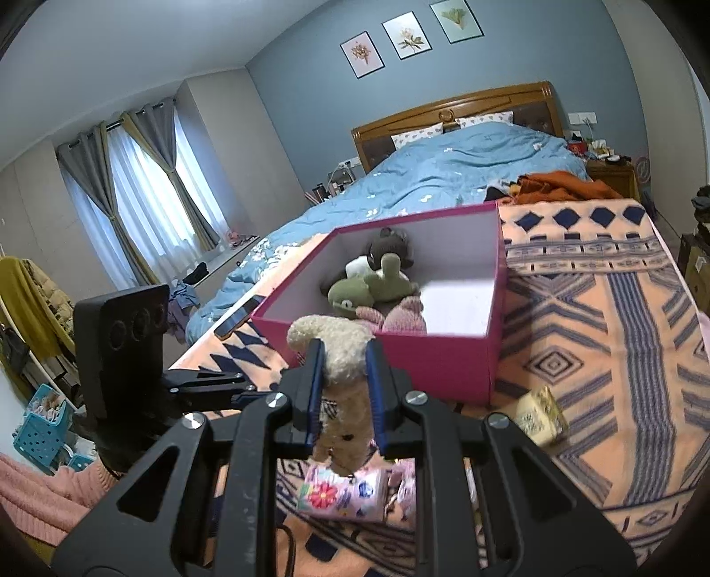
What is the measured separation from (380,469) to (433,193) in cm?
95.3

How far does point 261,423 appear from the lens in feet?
0.22

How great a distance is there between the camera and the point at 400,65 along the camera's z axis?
5.580 feet

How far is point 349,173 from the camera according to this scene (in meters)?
2.54

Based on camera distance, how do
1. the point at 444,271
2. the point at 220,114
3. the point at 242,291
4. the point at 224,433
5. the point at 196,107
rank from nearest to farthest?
the point at 224,433
the point at 444,271
the point at 242,291
the point at 196,107
the point at 220,114

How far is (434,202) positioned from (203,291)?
6.647 ft

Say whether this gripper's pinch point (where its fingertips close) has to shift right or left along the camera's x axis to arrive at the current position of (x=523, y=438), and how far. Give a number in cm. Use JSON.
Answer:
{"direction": "right", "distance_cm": 4.8}

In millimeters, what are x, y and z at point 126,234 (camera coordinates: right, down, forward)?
(-1928, -394, 1828)

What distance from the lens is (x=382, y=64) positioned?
69.17 inches

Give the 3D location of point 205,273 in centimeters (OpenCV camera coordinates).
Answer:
(-123.5, -4.5, 222.4)

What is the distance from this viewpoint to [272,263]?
3.661 ft

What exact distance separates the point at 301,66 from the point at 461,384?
2.96 m

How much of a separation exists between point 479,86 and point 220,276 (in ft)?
8.81

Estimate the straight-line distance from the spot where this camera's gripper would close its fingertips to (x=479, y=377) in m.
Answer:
0.14

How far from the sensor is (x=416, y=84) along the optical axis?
1.75m

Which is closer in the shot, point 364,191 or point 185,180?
point 364,191

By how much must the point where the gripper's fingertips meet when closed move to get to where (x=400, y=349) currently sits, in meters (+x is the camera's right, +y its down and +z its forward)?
(0.047, 0.024, 0.096)

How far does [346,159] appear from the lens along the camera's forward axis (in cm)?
254.7

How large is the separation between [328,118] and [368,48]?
0.84 m

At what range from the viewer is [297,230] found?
1.43m

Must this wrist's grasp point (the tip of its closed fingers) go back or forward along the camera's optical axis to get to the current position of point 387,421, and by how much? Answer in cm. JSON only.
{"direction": "back", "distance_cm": 5.9}

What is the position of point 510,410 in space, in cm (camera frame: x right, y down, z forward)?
(14.5, 11.4, 18.4)

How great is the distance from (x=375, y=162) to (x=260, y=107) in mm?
1553

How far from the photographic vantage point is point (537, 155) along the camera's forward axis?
1.08 m

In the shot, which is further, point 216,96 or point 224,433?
point 216,96

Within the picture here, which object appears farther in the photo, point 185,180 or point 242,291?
point 185,180

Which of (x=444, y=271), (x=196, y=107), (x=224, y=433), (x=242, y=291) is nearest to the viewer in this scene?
(x=224, y=433)
